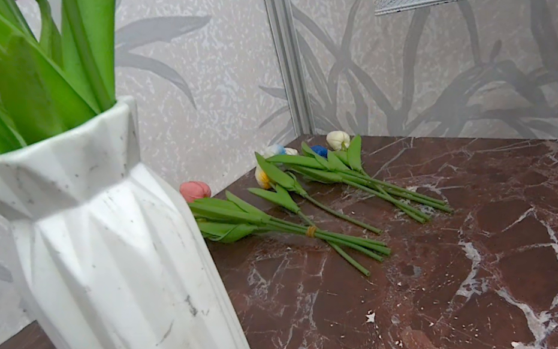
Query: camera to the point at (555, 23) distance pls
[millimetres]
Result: Close to 583 mm.
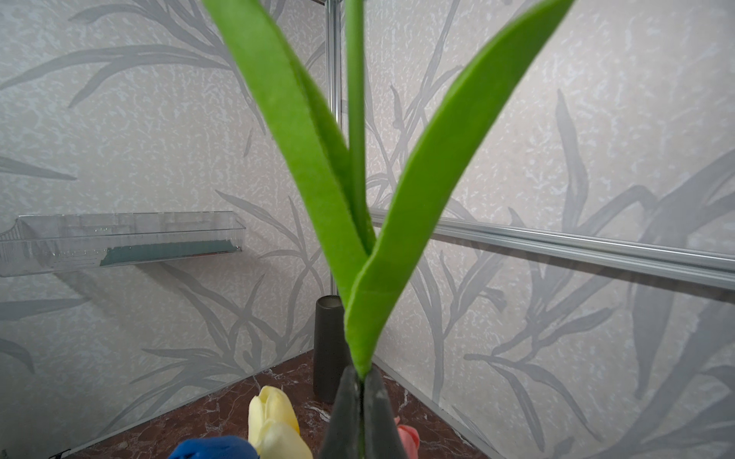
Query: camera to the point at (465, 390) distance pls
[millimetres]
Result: Close to 548 mm.
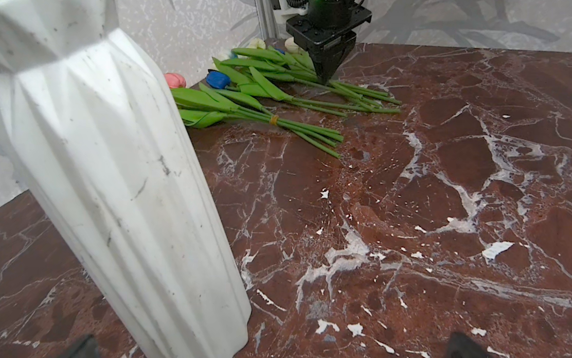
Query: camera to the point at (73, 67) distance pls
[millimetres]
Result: Close to 135 mm.
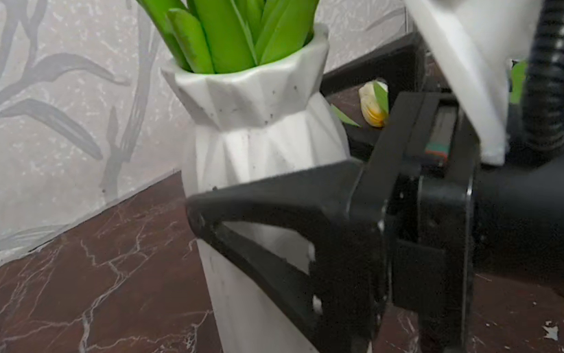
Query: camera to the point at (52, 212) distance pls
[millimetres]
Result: Close to 545 mm.
